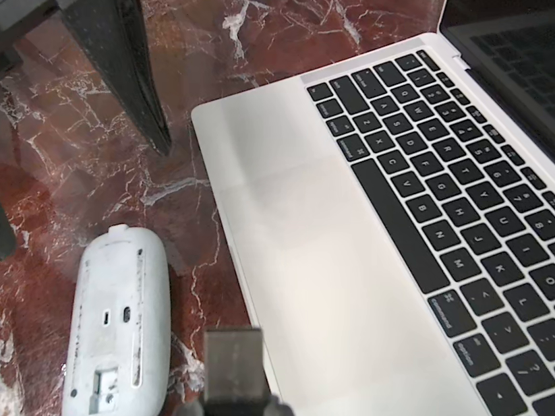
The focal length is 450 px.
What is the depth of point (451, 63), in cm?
35.0
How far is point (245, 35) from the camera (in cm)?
43.0
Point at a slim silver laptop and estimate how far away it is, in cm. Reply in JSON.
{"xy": [554, 214], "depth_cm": 26.2}
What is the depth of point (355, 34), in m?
0.405
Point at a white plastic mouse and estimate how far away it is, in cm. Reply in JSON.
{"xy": [118, 349], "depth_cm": 23.6}
